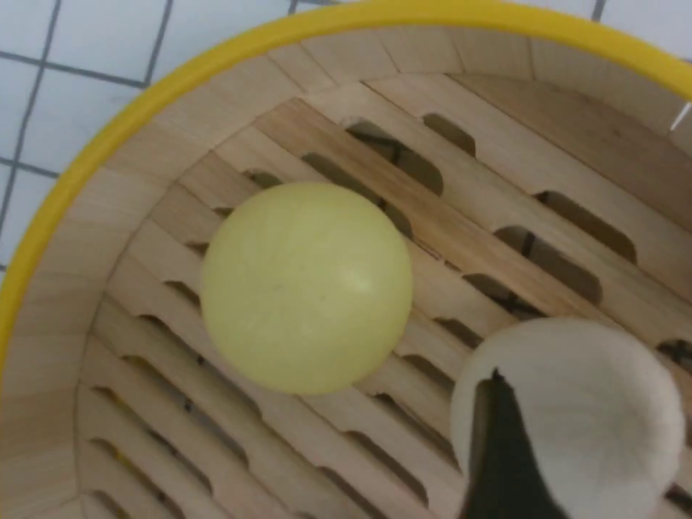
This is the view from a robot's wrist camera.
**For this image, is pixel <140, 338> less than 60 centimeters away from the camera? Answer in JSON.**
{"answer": true}

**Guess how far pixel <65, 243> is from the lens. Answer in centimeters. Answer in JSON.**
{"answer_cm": 22.9}

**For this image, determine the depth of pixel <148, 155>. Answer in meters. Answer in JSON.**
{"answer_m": 0.226}

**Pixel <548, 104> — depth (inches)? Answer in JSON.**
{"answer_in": 8.2}

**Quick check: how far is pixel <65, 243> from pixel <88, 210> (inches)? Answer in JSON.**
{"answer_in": 0.6}

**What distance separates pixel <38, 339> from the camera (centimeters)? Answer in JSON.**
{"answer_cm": 23.5}

